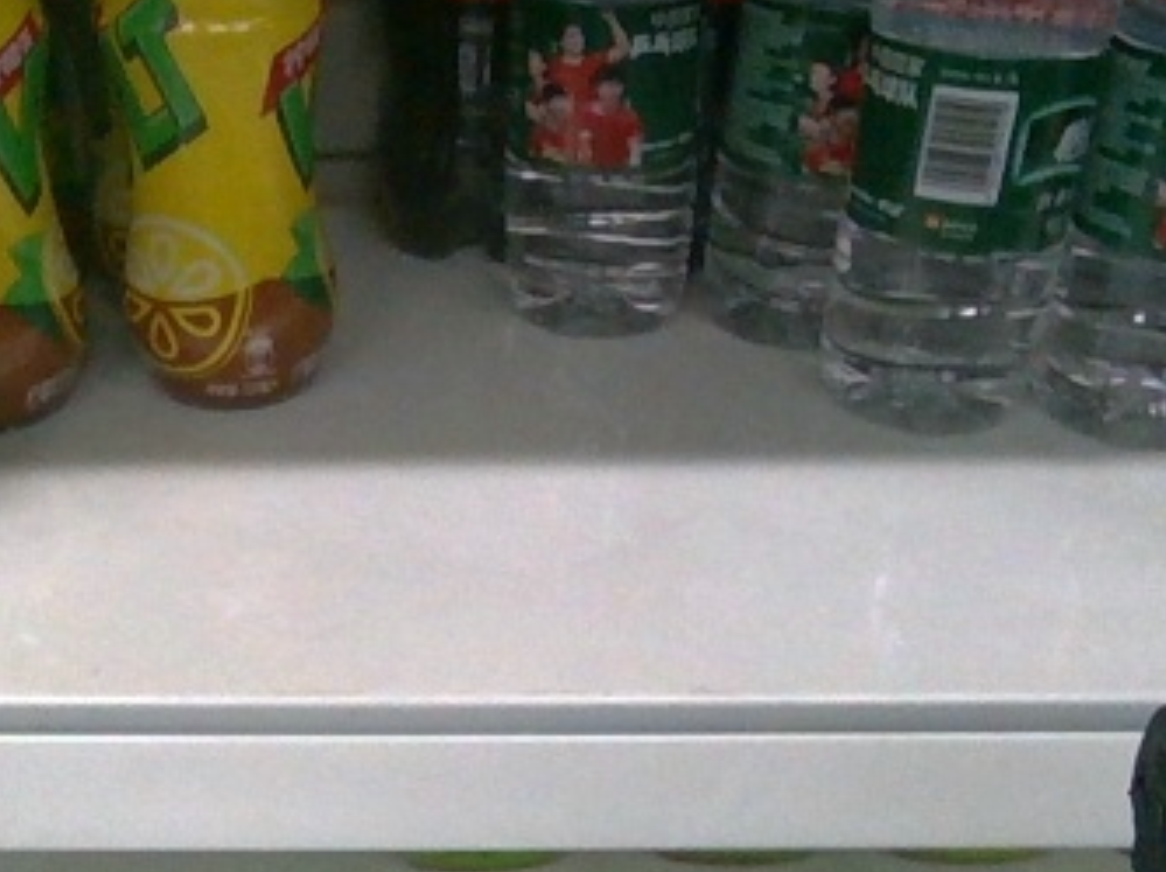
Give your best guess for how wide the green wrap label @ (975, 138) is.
Approximately 5.9 centimetres.
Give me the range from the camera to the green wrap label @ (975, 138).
Approximately 38.3 centimetres.
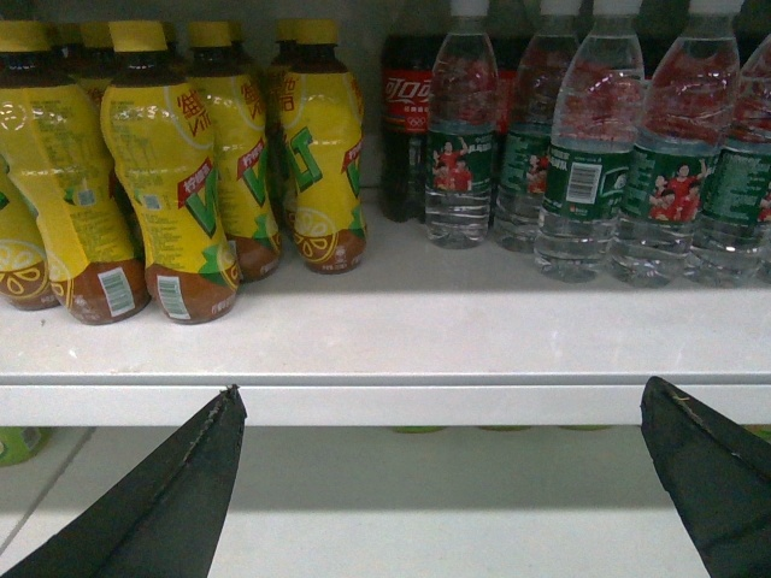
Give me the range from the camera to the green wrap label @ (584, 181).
Approximately 38.3 centimetres.
